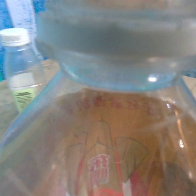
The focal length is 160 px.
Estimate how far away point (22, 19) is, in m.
0.530
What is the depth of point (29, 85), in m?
0.260
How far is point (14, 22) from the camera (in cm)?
50.6
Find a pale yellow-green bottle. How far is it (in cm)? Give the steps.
Pixel: (22, 77)
Edge pixels: (10, 28), (33, 99)
Apparent span = √((33 − 10)² + (99 − 28)²) = 75 px
Real span ≈ 11.3 cm
Distance from the camera = focal length × real span ÷ apparent span = 160 × 11.3 ÷ 75 = 24.1 cm
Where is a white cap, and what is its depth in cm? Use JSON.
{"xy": [14, 36], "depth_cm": 22.2}
